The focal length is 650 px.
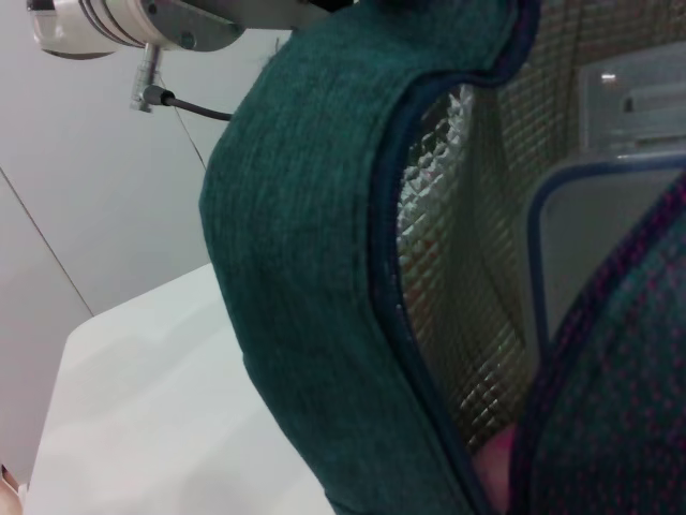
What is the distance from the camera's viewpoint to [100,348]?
529mm

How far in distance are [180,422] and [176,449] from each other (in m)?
0.03

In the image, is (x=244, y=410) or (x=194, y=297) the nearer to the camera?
(x=244, y=410)

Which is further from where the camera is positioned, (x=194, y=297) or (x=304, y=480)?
(x=194, y=297)

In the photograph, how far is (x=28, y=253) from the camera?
1.35 m

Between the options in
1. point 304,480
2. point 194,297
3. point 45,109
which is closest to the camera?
point 304,480

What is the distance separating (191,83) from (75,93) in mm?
219

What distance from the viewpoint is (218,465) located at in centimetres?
33.5

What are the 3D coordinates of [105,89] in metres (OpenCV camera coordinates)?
(-0.476, -0.331, 1.275)

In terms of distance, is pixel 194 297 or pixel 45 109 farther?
pixel 45 109

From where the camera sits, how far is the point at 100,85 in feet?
4.17

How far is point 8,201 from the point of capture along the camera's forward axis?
4.302 ft

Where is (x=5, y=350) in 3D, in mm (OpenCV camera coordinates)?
(-726, 191, 1382)

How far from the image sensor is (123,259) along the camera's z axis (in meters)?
1.41

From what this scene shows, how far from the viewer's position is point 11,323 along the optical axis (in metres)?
1.37

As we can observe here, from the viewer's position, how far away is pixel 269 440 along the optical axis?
339mm

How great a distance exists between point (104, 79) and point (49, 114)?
0.12 m

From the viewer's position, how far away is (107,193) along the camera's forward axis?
1.36 m

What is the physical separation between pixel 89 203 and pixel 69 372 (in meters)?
0.93

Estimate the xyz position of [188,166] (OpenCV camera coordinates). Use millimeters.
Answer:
(-343, -196, 1376)

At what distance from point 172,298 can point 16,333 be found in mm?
978

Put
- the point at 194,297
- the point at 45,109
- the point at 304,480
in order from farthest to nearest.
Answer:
the point at 45,109, the point at 194,297, the point at 304,480

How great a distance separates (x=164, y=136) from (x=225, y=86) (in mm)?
163
